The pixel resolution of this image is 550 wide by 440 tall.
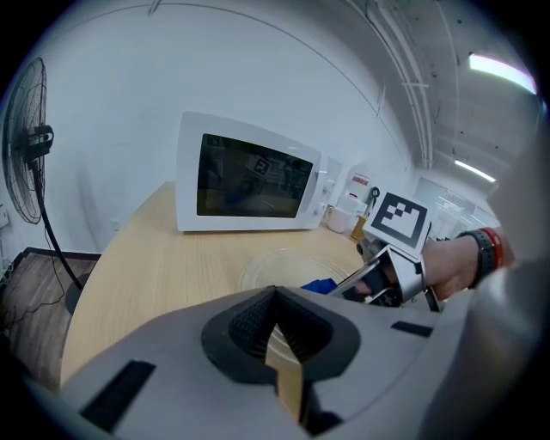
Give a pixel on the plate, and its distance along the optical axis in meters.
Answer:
(284, 267), 0.266 meters

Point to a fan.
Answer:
(30,155)

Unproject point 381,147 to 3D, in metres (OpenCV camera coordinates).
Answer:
(1.684, -1.179, 1.568)

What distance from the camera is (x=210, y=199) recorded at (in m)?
0.260

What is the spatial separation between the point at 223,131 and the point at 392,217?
291 mm

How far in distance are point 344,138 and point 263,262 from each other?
5.219 ft

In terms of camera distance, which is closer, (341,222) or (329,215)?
(341,222)

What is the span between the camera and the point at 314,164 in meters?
0.329

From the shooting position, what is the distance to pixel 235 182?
269mm

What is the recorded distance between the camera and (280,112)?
0.839 metres

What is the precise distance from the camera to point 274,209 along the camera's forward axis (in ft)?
1.147

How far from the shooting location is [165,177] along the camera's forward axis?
68.9 cm

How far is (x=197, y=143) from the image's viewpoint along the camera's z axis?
0.195m

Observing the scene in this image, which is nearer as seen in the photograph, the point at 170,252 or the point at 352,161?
the point at 170,252

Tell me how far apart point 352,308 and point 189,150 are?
0.988 feet

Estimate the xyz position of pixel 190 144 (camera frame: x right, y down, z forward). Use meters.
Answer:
(-0.154, -0.138, 0.190)

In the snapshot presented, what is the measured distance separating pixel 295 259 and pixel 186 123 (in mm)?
357

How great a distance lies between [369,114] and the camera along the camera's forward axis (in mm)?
1195

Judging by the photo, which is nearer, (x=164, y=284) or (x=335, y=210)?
(x=164, y=284)
